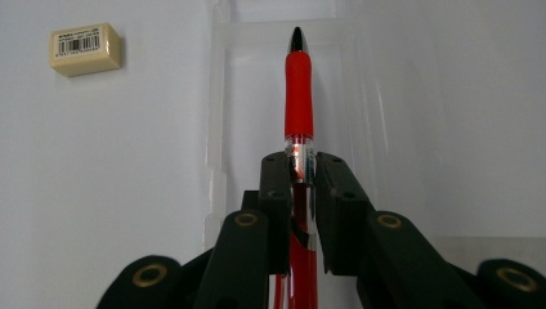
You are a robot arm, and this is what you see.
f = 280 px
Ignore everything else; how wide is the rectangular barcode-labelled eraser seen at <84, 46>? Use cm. 2.5 centimeters.
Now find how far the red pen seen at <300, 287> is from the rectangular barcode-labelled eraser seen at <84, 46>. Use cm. 16.3 centimeters.
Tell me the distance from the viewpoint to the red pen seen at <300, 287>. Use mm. 89 millimeters.
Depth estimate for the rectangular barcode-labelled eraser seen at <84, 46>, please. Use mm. 151 millimeters.
